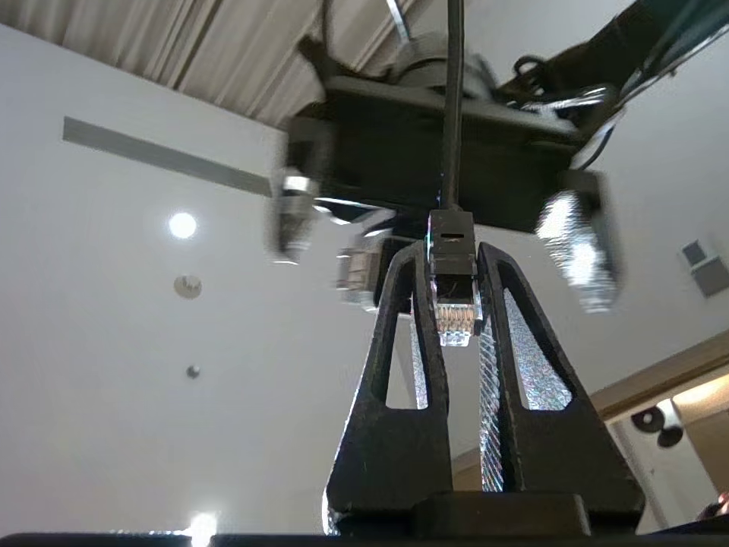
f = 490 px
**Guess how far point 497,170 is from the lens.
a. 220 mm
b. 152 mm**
a

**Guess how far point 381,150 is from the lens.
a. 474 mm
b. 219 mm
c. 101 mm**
b

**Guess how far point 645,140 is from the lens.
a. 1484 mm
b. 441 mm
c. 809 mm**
a

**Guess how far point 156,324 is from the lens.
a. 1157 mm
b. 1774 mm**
b

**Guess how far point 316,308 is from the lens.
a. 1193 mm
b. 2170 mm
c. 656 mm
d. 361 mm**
b

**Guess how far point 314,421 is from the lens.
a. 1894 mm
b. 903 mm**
a

